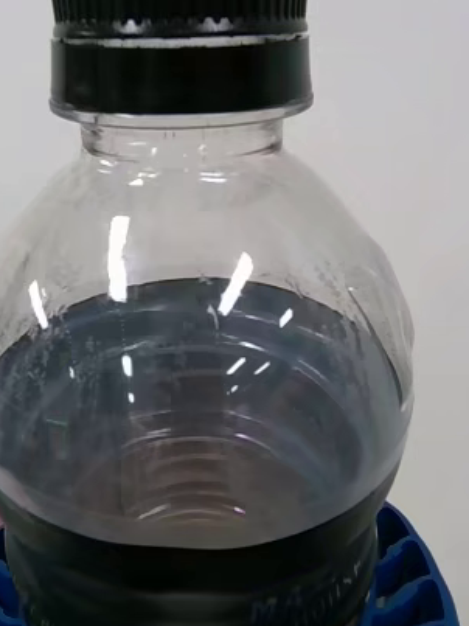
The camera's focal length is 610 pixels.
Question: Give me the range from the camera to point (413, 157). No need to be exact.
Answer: 14 inches

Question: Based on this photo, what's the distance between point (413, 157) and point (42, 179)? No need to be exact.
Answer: 10 inches

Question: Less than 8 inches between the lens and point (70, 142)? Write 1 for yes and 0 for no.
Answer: 0

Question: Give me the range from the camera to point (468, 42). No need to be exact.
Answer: 13 inches

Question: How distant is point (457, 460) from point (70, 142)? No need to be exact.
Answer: 13 inches

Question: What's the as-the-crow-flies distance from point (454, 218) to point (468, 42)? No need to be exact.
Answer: 4 inches

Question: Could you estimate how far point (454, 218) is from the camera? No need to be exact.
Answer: 14 inches

